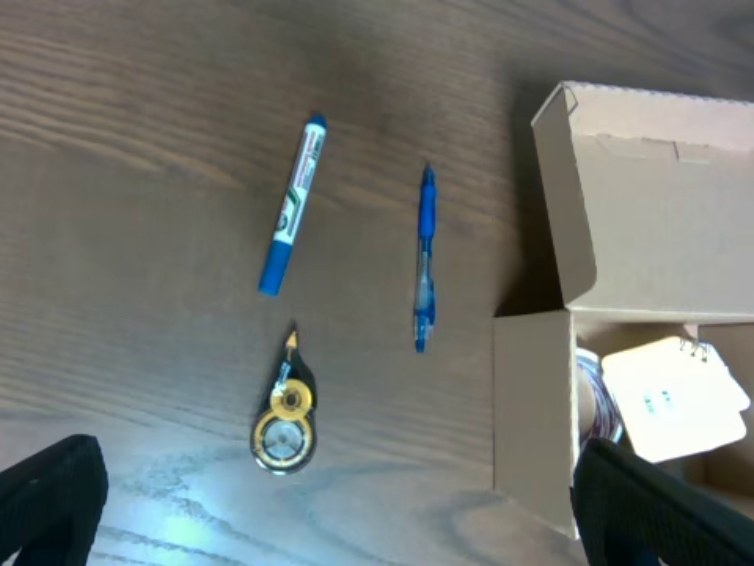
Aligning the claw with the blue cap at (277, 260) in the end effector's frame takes 4.2 centimetres to the left and 7.5 centimetres down.
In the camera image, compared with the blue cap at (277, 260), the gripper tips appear lower.
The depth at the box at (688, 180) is 34.3 centimetres.
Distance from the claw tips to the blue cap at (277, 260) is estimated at 28.2 centimetres.
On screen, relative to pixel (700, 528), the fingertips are higher.
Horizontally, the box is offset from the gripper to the right.
